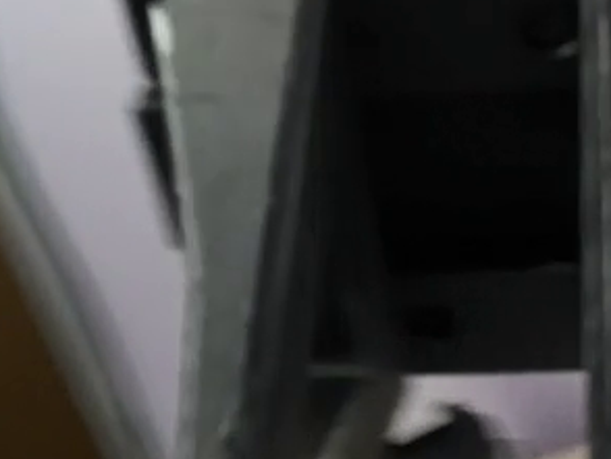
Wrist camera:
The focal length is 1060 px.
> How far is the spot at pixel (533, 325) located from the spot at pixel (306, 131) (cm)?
Approximately 5.6 centimetres.
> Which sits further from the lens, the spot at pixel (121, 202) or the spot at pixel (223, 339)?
The spot at pixel (121, 202).
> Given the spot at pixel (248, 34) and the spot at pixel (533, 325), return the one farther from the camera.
The spot at pixel (533, 325).
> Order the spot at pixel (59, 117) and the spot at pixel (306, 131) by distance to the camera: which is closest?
The spot at pixel (306, 131).
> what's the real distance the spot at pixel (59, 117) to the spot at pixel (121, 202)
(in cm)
Approximately 8.0 centimetres.
